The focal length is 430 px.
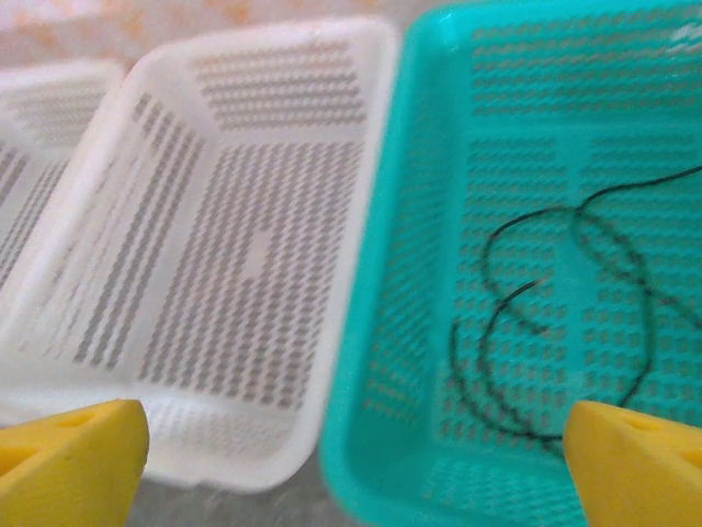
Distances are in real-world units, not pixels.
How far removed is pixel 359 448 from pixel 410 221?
146 millimetres

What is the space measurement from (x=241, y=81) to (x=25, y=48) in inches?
14.68

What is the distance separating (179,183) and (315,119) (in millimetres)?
153

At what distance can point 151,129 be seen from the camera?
0.413m

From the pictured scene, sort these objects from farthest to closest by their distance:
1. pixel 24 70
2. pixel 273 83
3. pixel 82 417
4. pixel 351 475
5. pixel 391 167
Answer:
pixel 24 70, pixel 273 83, pixel 391 167, pixel 351 475, pixel 82 417

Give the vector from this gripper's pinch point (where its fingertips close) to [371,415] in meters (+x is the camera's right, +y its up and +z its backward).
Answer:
(0.008, -0.050, -0.141)

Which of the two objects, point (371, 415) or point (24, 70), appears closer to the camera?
point (371, 415)

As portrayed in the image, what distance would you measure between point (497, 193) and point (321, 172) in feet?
0.541

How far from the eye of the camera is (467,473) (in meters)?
0.254

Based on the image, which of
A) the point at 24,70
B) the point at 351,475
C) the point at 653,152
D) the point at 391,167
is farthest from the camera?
the point at 24,70

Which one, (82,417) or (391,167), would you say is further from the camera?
(391,167)

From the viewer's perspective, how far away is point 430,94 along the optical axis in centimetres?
32.8

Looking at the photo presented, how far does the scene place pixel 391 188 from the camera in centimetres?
26.8

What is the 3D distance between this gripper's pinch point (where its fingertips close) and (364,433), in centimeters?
14.5

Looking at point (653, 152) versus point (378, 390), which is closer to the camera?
point (378, 390)

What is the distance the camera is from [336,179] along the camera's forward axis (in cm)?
41.2

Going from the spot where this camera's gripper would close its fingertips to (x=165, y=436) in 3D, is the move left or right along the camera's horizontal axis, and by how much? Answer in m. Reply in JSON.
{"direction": "left", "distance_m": 0.115}

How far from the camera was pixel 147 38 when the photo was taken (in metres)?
0.499

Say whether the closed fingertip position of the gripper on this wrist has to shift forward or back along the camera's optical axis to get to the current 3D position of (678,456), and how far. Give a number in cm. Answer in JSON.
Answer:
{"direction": "back", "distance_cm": 2.6}

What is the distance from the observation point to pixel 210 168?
46.1cm

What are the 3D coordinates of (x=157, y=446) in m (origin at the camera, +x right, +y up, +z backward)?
(-0.111, -0.104, -0.237)

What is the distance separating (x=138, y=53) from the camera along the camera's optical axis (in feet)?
1.717

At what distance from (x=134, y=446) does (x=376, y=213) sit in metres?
0.195

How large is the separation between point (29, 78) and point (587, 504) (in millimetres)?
607

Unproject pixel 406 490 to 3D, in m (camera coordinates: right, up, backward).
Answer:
(0.025, -0.114, -0.212)

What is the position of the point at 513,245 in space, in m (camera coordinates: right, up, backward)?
(0.124, 0.011, -0.335)

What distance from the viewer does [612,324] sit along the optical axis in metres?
0.292
